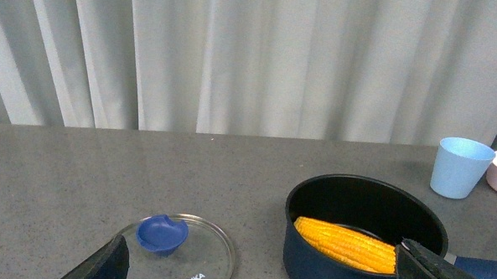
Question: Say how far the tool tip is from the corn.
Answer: That's about 29.3 centimetres.

